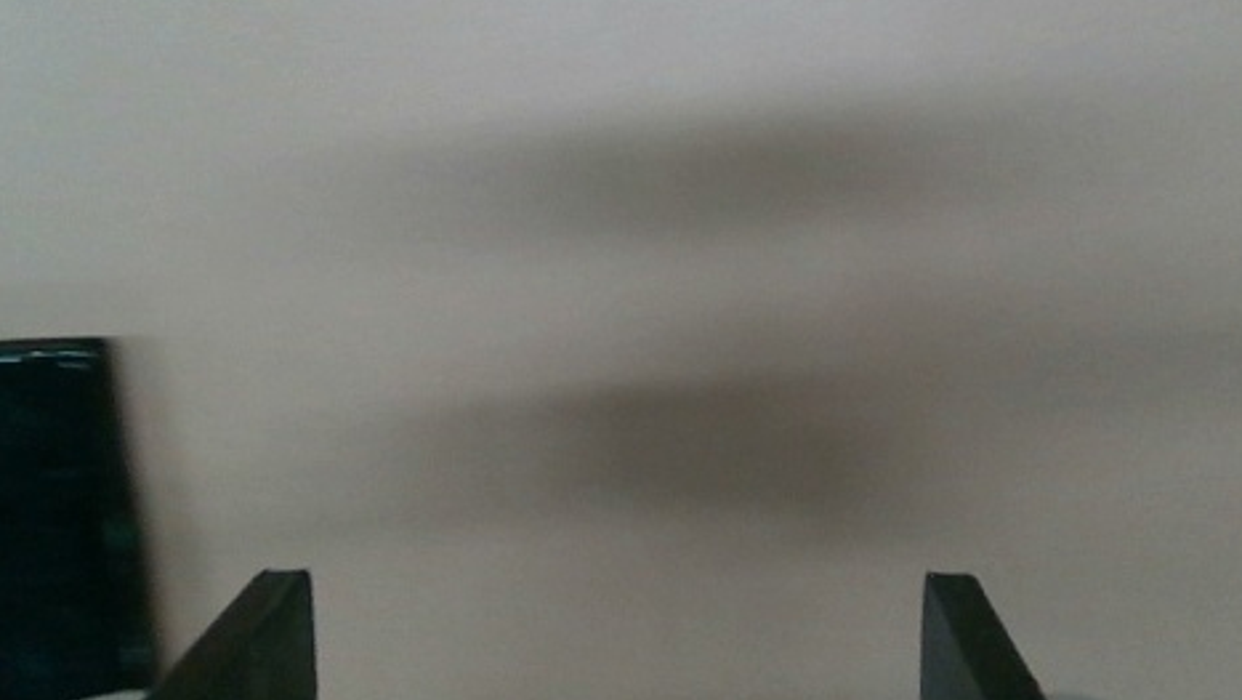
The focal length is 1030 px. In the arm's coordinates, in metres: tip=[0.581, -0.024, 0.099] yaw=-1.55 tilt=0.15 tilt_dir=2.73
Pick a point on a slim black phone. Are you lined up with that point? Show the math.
Slim black phone: pixel (1, 554)
Where the gripper would land: (670, 351)
Gap right in the image ≈ -0.185 m
Gap up in the image ≈ -0.057 m
Image right, in the arm's axes = (cos(yaw), sin(yaw)) = (cos(-1.55), sin(-1.55)) = (0.021, -1.000)
Image up, in the arm's axes = (-sin(yaw), cos(yaw)) = (1.000, 0.021)
Move = gap right × image right + gap up × image up = -0.185 × (0.021, -1.000) + (-0.057) × (1.000, 0.021) = (-0.061, 0.184) m
Target = tip + move = (0.581, -0.024) + (-0.061, 0.184) = (0.520, 0.160) m
Distance to move = √((-0.061)² + 0.184²) = 0.194 m
Lined up (within 0.02 m)? 0.194 ≥ 0.02, so no
